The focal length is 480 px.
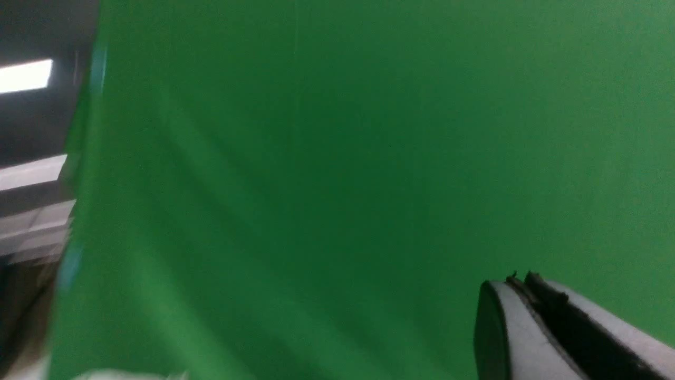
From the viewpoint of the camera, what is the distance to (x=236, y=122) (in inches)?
13.05

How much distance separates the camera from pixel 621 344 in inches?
3.52

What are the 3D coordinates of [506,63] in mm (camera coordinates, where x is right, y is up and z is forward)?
(118, 94, 339)

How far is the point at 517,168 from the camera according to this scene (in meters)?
0.343

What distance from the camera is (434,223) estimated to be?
338 millimetres

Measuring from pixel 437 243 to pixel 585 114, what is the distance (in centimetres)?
14.4

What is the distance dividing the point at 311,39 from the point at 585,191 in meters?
0.224

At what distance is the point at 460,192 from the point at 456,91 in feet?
0.235

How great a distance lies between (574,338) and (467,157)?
25.8cm

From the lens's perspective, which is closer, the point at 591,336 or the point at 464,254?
the point at 591,336

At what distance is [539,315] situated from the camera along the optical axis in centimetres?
9.7

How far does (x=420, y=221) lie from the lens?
0.336 m

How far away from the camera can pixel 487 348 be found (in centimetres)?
10.8

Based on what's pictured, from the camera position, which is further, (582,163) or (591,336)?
(582,163)

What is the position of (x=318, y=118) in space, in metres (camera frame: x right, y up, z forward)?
(-0.015, 0.054, 0.330)

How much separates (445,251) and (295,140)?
0.433ft

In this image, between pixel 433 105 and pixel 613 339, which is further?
pixel 433 105

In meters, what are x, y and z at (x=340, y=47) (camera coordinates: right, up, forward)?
(0.001, 0.101, 0.326)

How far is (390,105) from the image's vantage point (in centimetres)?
33.2

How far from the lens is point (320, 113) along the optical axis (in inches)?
12.97

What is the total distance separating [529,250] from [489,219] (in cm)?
3.7
